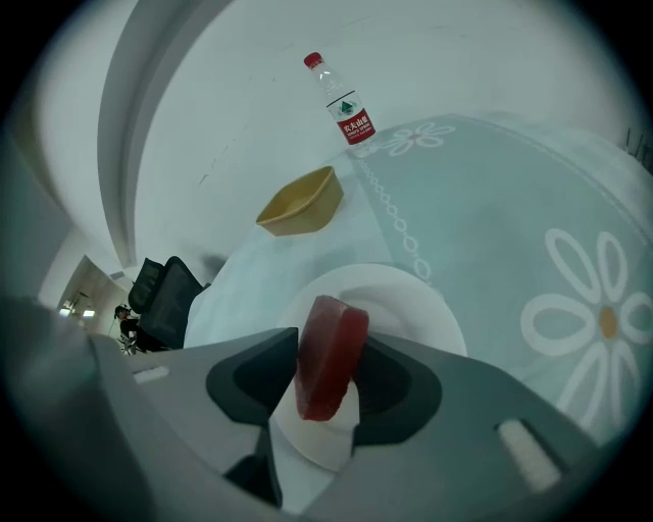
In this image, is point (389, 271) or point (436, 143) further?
point (436, 143)

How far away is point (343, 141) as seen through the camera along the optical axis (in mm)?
396

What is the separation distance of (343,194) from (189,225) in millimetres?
963

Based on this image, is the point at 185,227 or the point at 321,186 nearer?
the point at 321,186

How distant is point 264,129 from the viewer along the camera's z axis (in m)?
0.374

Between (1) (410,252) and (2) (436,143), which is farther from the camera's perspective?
(2) (436,143)

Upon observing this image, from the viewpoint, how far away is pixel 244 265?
1.062 feet

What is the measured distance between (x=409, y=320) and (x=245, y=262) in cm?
34.1

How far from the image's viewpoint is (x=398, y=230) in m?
0.150

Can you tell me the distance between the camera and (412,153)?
0.689 ft

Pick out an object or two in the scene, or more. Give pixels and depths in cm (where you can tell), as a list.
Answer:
- water bottle (342, 103)
- white plate (407, 307): 9.8 cm

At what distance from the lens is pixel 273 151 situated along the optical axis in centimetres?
42.9

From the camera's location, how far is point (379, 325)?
11.0 centimetres

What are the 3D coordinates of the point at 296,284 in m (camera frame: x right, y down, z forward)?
(-0.038, 0.034, 0.188)

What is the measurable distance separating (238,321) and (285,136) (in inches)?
19.92

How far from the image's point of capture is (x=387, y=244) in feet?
0.488

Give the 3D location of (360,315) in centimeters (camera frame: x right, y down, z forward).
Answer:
(1.6, 2.8, 7.0)

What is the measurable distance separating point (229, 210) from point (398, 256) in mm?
747
